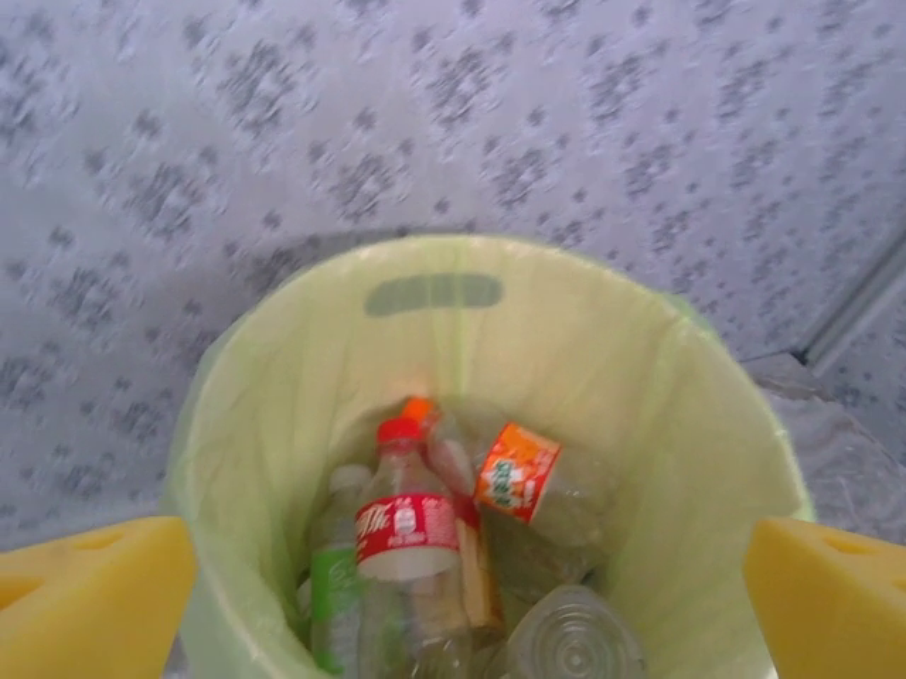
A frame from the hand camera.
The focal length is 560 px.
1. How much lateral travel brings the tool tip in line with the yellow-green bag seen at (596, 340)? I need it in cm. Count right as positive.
+8.1
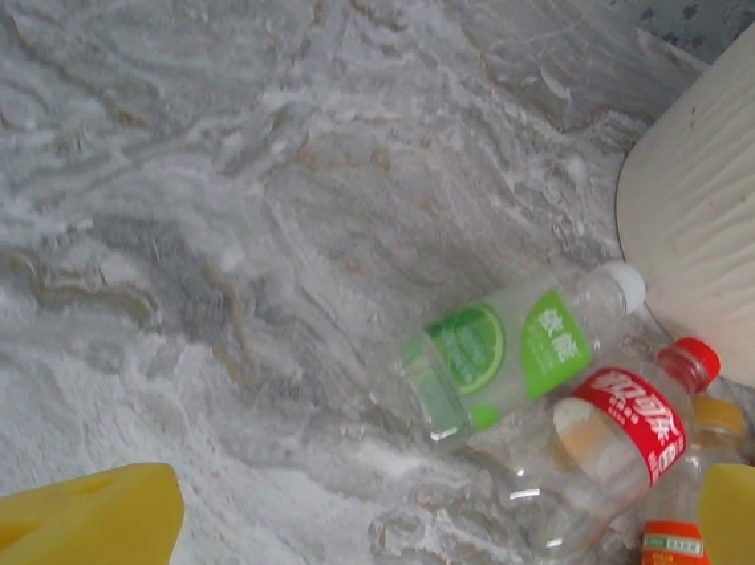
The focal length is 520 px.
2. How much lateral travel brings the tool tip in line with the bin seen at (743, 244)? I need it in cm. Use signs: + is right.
+15.7
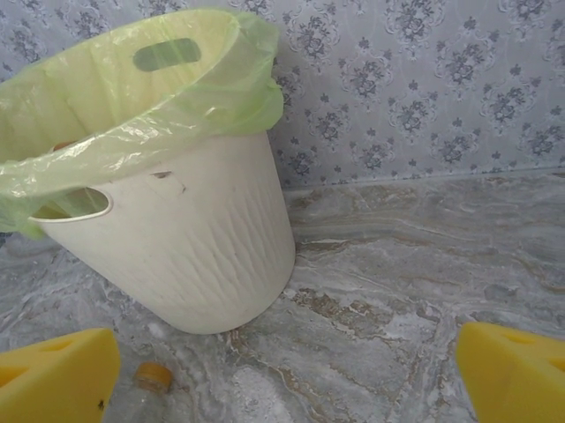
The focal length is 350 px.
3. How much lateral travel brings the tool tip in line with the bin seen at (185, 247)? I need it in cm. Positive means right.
-8.6
